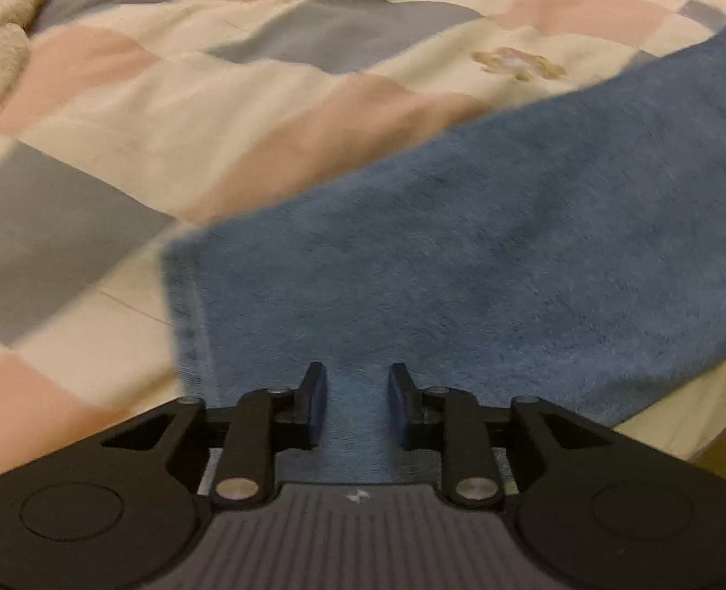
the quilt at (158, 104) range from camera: 22.7 centimetres
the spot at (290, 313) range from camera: 18.4 centimetres
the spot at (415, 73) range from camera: 23.6 centimetres
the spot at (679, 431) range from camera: 15.4 centimetres
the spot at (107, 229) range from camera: 20.7 centimetres
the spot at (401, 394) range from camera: 11.6 centimetres
